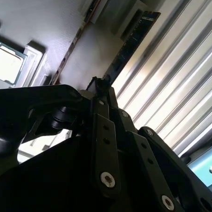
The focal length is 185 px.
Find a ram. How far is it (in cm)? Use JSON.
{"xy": [130, 46], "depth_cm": 14.3}
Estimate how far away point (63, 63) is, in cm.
19.4
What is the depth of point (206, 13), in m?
0.184
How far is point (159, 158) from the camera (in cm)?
9.9
